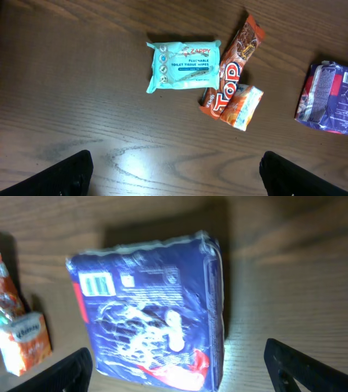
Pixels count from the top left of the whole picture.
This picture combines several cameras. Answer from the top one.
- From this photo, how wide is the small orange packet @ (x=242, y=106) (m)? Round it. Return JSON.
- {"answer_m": 0.04}
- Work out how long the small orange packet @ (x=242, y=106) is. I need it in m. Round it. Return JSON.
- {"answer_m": 0.07}
